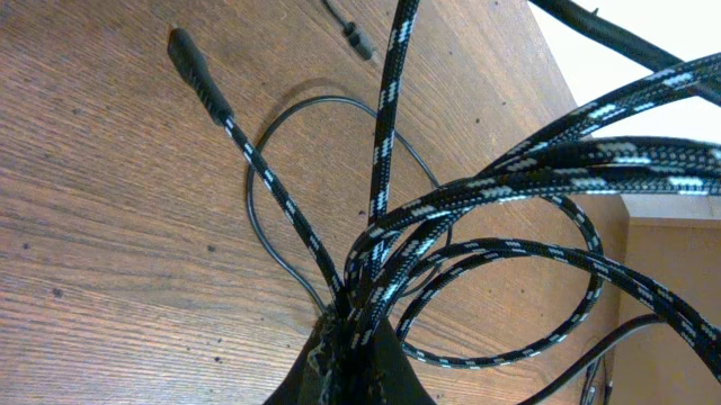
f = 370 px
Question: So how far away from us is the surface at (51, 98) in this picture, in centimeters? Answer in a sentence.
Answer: The camera is 13.8 centimeters from the surface at (51, 98).

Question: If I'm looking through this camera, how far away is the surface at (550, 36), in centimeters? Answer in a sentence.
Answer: That's 47.5 centimeters.

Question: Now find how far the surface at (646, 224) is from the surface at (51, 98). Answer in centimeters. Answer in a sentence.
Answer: The distance is about 107.8 centimeters.

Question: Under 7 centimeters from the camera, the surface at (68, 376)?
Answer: no

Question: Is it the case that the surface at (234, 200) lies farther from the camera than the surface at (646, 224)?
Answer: no

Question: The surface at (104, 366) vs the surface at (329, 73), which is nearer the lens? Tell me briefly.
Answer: Should be the surface at (104, 366).

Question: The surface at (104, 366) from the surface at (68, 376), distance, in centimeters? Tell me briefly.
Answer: Roughly 1.2 centimeters in a straight line.

